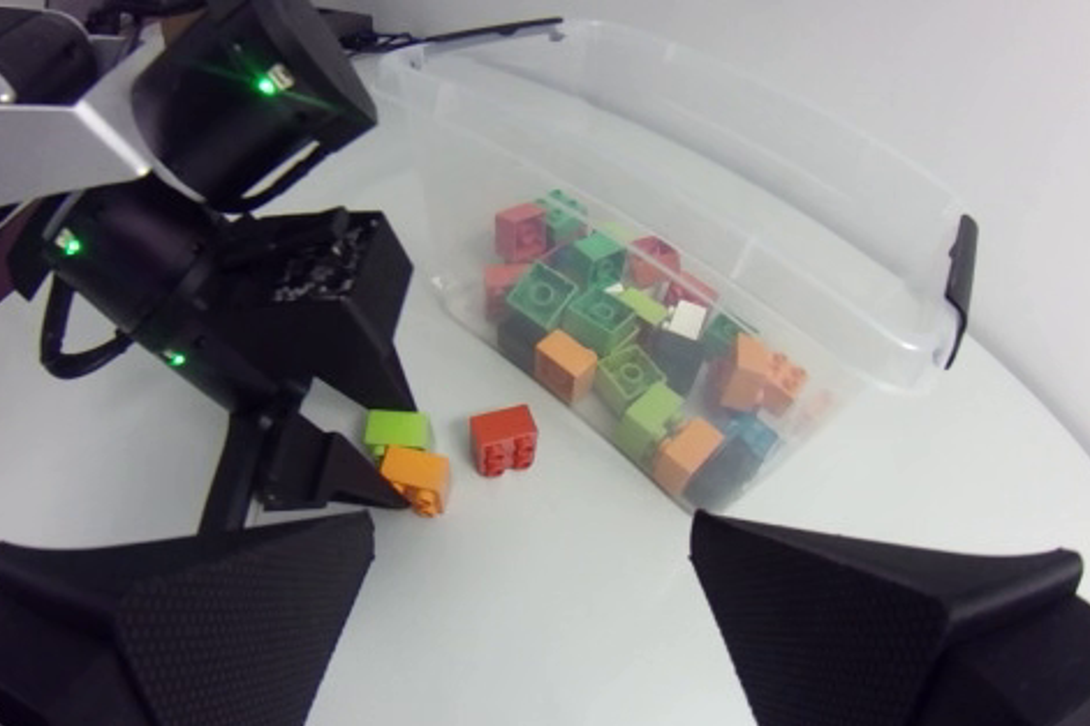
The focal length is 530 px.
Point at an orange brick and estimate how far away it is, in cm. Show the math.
Pixel: (563, 357)
Endpoints: (538, 348), (591, 385)
Span in the image = √((591 - 538)² + (385 - 348)²) = 65 px
Physical span ≈ 3.7 cm
Distance from the camera = focal length · physical span / span in the image = 530 · 3.7 / 65 = 30.2 cm
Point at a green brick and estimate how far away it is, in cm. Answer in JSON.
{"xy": [630, 373], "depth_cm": 24.3}
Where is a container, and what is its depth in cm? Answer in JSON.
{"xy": [702, 255], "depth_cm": 15.3}
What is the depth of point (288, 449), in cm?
17.7
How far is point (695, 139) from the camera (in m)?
0.30
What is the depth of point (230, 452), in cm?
17.2
